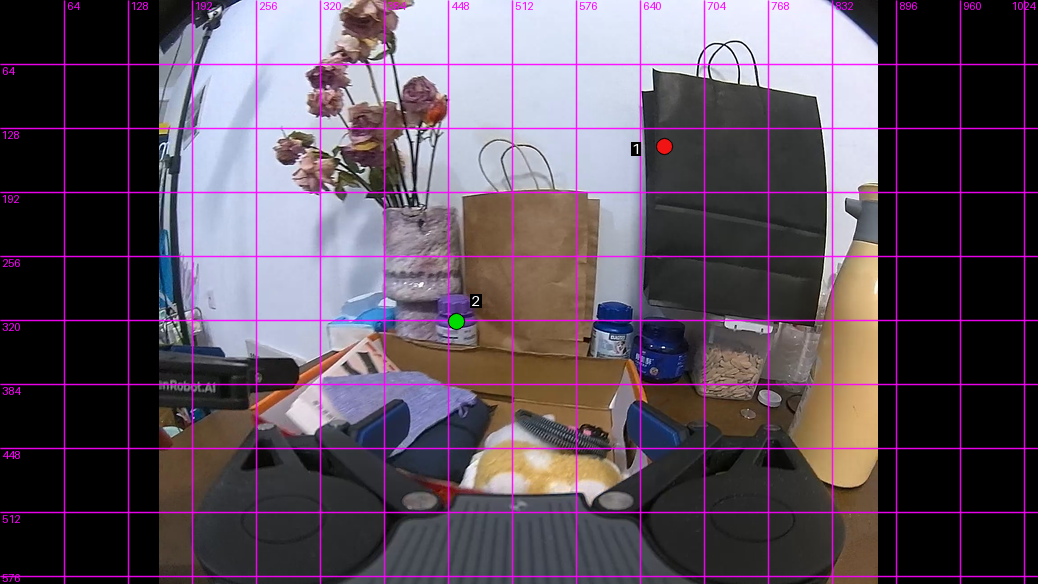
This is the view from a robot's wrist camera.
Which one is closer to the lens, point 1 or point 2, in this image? point 1
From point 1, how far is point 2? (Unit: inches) about 14.7 in
